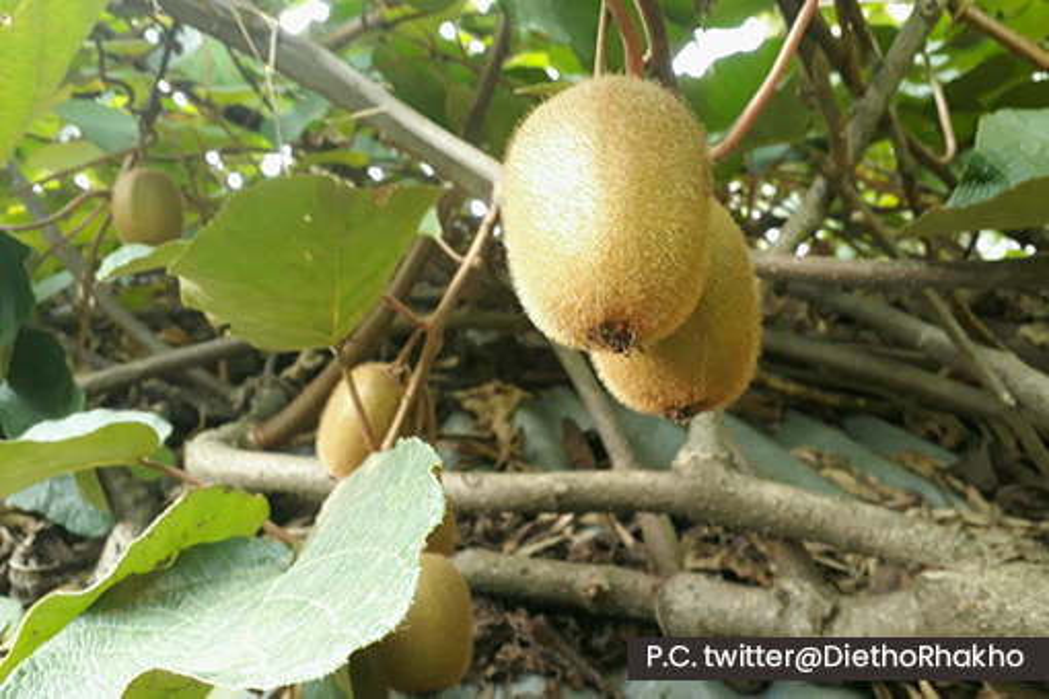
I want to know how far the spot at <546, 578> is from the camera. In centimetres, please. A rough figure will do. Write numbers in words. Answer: fifty-four centimetres
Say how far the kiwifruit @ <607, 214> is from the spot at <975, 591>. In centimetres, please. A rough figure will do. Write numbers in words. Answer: twenty-one centimetres
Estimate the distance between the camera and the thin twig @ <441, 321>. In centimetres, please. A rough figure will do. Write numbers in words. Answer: forty-five centimetres
